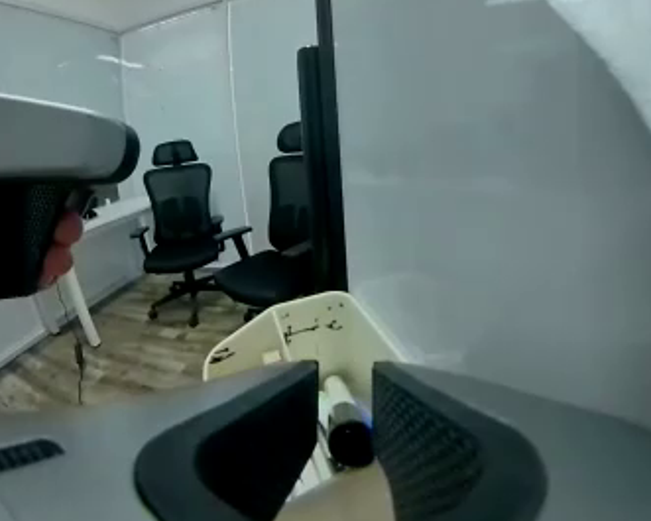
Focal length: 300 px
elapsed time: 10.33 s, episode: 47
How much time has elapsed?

10.33 s

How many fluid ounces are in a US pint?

There are 16 US fluid ounces in a US pint.

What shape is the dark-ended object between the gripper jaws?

Roughly cylindrical

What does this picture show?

A gripper's two dark jaws are near a cylindrical object in a cream-coloured container, with office chairs in the background.

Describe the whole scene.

Two dark gripper jaws are in the foreground, near a cream container with dark marks on its inside. Behind it are two black office chairs on a wood-look floor, with pale walls and part of a white table. At the left, some fingers hold a grey and black device.

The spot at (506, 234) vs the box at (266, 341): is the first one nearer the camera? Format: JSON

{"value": true}

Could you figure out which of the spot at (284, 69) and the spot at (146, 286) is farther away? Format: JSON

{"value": "spot at (146, 286)"}

